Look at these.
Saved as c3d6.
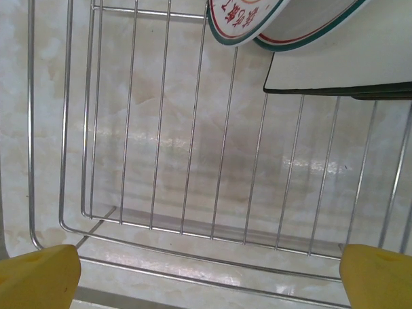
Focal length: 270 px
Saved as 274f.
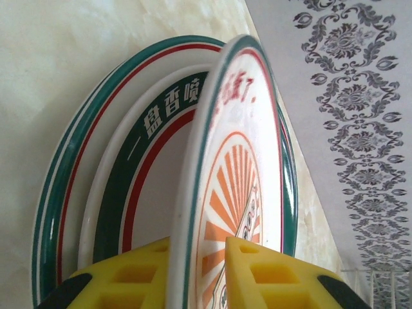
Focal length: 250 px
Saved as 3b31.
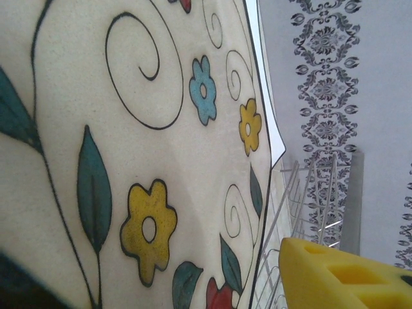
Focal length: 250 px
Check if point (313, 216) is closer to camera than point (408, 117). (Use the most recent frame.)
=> No
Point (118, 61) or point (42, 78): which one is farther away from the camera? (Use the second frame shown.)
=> Point (118, 61), by depth.
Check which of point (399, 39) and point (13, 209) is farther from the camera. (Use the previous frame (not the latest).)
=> I think point (399, 39).
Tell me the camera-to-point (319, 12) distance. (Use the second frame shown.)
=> Maybe 21.0 centimetres.
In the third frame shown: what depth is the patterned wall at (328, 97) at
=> It's 32.6 centimetres away.
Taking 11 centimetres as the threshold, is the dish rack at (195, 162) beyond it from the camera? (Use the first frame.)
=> Yes
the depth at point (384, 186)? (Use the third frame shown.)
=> Close to 36.3 centimetres.
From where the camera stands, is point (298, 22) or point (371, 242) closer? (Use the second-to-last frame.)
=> Point (298, 22) sits closer.
